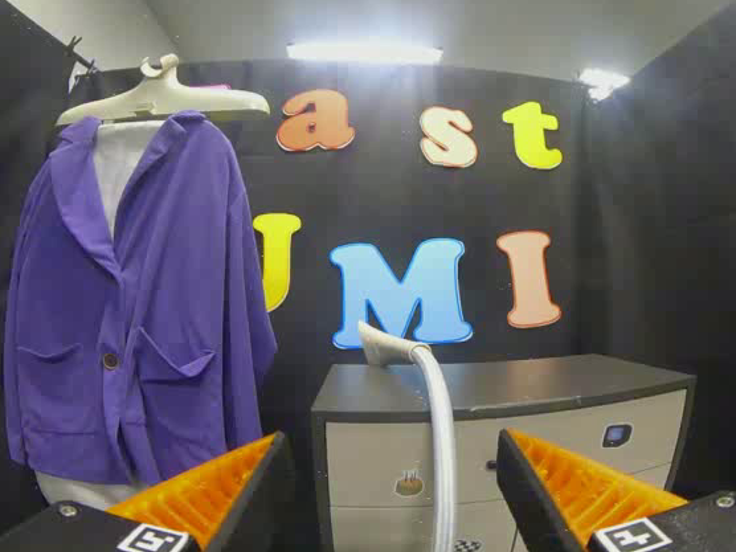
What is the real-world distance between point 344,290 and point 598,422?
73.6cm

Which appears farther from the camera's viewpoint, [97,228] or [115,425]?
[97,228]

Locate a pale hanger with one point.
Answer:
(166,98)

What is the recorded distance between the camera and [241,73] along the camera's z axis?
1.196m

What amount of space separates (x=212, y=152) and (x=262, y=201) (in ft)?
1.975

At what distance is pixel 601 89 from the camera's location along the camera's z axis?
3.863ft

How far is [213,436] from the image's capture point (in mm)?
473

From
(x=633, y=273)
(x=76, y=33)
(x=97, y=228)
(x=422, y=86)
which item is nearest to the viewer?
(x=97, y=228)

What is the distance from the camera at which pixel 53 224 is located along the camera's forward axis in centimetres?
48.0

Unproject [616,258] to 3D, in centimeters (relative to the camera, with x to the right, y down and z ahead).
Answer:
(66.3, -4.6, 102.7)

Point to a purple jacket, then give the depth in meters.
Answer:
[135,315], 0.462 meters

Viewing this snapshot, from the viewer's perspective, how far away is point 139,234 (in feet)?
1.647

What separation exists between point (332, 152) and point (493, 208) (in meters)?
0.486

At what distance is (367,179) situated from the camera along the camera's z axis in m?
1.165

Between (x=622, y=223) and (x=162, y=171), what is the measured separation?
3.646 ft

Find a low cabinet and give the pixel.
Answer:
[498, 501]

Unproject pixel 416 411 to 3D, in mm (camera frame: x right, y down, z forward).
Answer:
(55, 183, 487)

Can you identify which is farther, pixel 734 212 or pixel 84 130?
pixel 734 212

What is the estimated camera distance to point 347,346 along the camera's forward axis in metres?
1.063

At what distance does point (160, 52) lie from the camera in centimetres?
269.0
